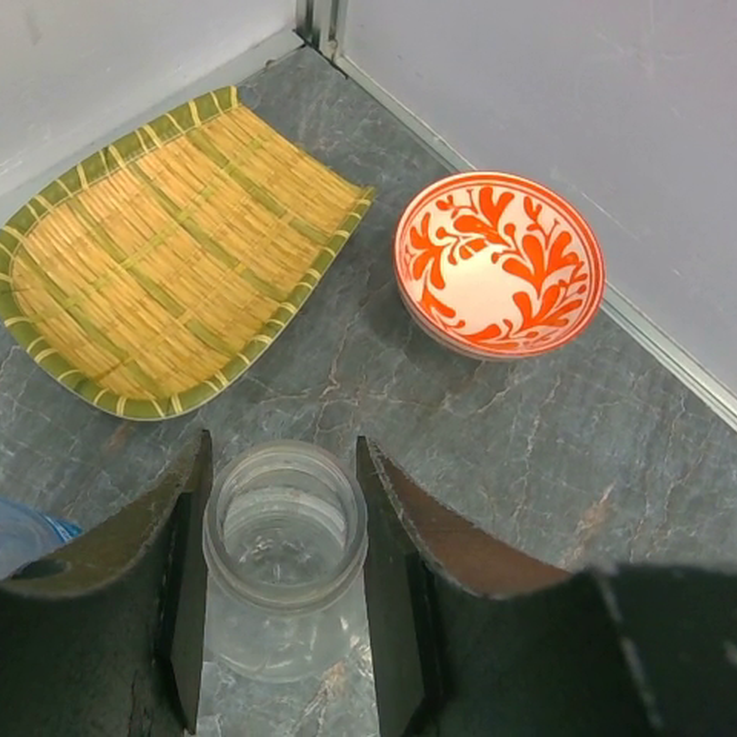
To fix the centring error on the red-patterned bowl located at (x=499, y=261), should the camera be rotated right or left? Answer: right
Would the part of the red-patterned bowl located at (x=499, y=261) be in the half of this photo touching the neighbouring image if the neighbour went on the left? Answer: no
